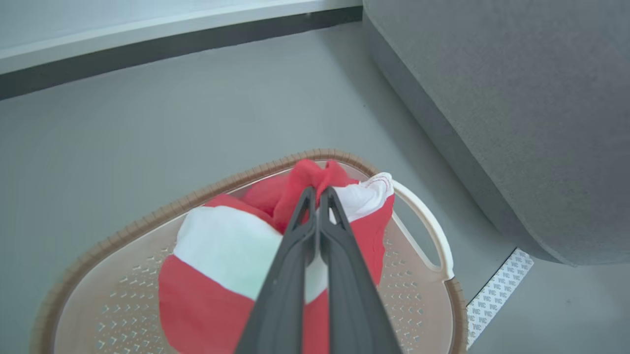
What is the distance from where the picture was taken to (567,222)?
255mm

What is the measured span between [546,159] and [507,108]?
2.70 inches

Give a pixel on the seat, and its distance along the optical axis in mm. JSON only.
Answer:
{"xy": [517, 98], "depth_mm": 258}

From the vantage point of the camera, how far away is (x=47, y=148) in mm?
305

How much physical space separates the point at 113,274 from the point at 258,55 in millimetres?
410

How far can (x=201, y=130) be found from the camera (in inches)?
14.39

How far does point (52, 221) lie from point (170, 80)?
0.25 metres

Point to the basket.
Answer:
[147, 221]

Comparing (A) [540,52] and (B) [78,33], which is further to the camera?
(B) [78,33]

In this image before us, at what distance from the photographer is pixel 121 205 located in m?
0.30

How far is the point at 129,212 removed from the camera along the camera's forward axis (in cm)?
29.6

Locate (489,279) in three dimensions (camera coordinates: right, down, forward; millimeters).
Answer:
(272, 168, 361)

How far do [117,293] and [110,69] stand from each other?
345 mm

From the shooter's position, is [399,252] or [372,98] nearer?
[399,252]

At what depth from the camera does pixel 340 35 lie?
52.2cm

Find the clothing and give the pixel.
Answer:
(217, 246)

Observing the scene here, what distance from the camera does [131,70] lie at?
1.243ft

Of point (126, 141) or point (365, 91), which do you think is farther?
point (365, 91)

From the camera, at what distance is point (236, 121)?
1.260ft

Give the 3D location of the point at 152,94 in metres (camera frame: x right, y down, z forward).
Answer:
(-0.251, -0.119, 0.371)
